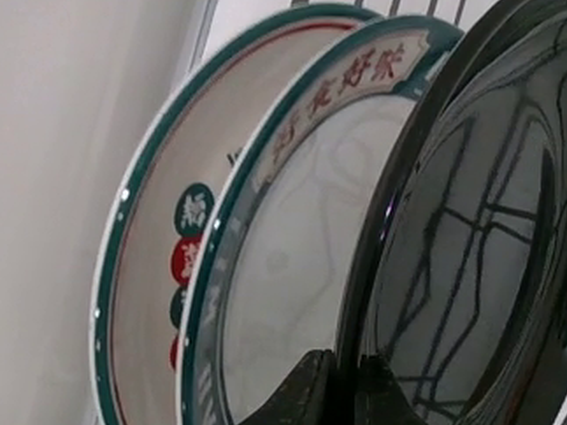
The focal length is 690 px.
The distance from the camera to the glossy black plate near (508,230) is 19 cm.
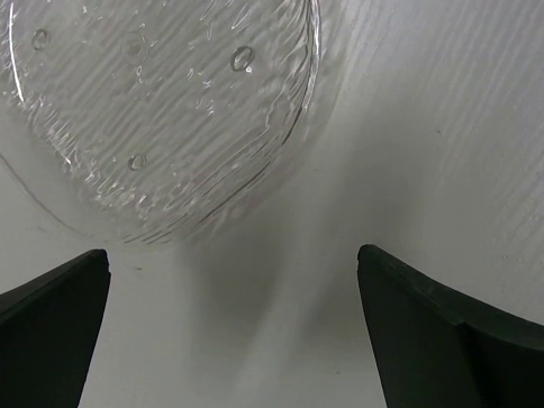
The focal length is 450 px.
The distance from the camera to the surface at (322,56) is 15 cm.
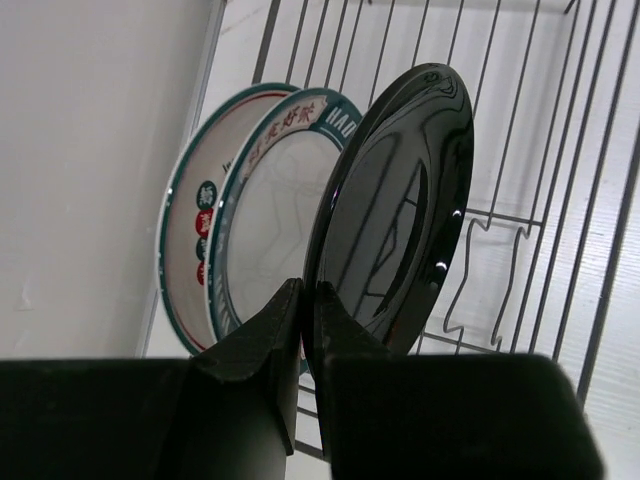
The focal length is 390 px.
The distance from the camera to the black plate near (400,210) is 19 cm.
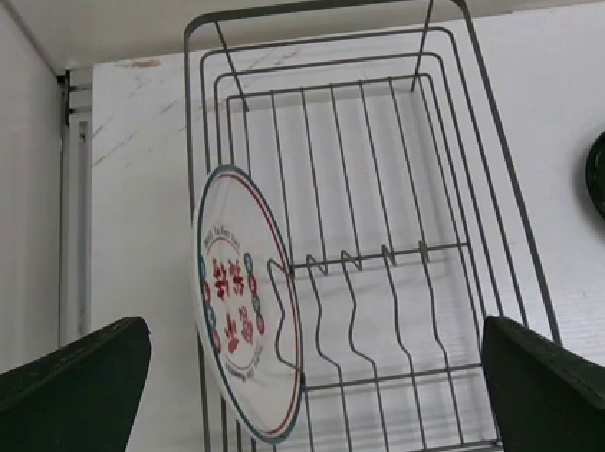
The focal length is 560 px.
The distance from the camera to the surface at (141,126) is 60 cm.
